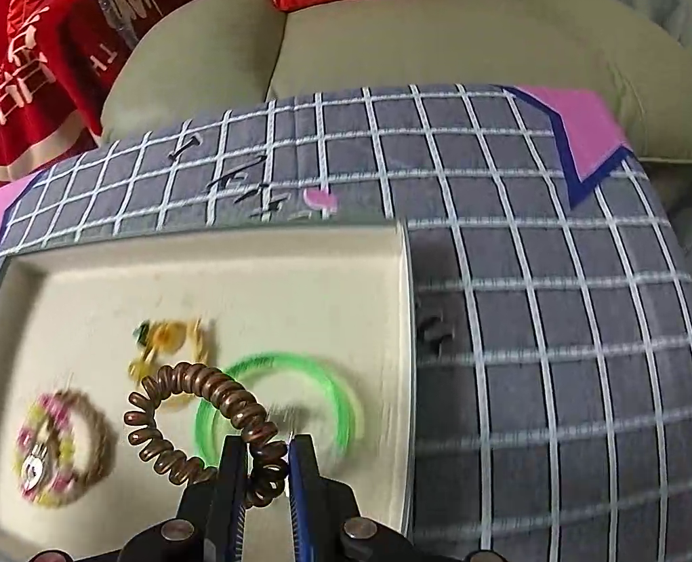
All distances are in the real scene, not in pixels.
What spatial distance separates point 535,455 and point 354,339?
115mm

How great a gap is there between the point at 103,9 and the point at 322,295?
76.9cm

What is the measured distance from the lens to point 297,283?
240mm

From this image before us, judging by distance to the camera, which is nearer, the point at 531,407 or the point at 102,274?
the point at 531,407

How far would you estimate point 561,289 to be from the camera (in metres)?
0.228

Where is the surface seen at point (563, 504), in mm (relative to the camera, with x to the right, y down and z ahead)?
(118, 105, 170)

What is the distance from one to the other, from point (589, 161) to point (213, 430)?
1.041 feet

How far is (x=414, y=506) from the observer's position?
0.178m

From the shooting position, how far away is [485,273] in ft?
0.772

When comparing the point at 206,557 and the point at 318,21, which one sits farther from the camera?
the point at 318,21

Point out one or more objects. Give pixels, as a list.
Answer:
- bronze spiral hair tie [194,417]

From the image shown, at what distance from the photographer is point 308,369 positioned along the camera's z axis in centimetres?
20.6

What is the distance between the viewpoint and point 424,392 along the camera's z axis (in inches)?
8.06

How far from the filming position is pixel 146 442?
12.0cm

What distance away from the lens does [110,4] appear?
589 millimetres

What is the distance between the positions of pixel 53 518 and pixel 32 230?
0.848ft

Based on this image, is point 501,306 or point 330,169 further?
point 330,169

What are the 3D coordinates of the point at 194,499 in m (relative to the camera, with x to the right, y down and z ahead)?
(-0.033, 0.049, 0.081)
